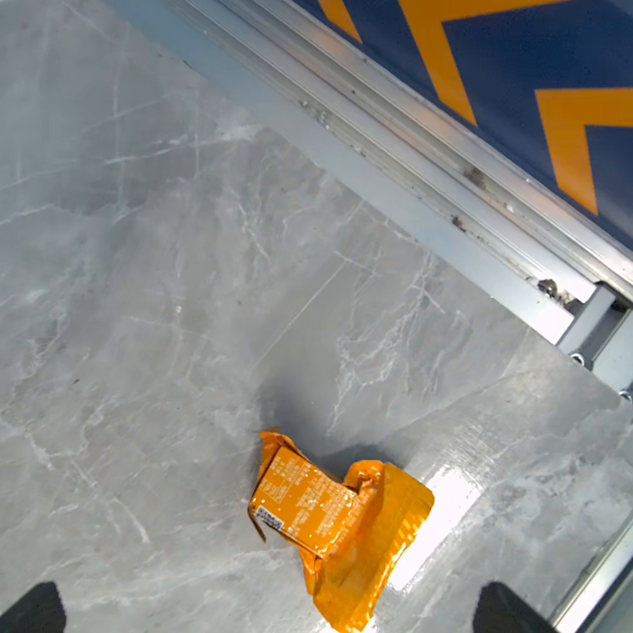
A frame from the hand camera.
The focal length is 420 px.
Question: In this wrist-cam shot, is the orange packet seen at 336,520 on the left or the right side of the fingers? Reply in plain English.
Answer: Horizontally, the orange packet seen at 336,520 is offset from the gripper to the right.

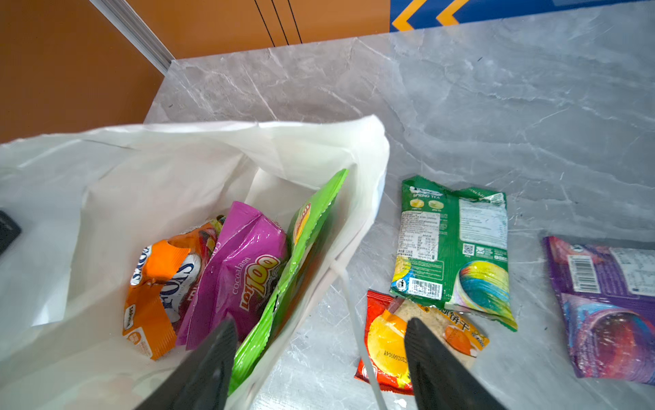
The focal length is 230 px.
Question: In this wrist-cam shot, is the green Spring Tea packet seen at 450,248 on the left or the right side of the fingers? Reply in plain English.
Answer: Horizontally, the green Spring Tea packet seen at 450,248 is offset from the gripper to the right.

